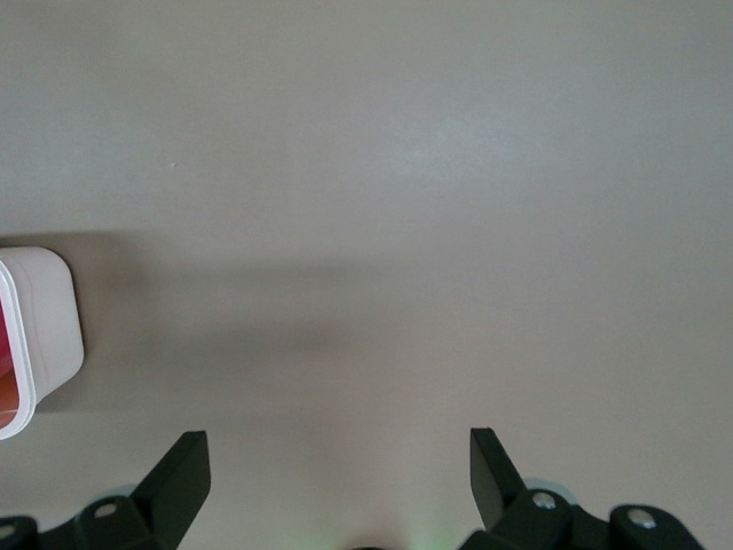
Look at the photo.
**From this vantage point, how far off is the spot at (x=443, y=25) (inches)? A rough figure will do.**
Roughly 22 in from the viewpoint.

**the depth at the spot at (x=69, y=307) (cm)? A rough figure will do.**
Its depth is about 60 cm.

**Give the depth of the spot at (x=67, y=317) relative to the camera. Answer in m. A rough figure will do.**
Depth: 0.59 m.

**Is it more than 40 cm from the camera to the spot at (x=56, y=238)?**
Yep.

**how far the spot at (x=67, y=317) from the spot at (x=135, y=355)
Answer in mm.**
I'd say 103 mm.

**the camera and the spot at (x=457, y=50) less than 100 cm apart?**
Yep.

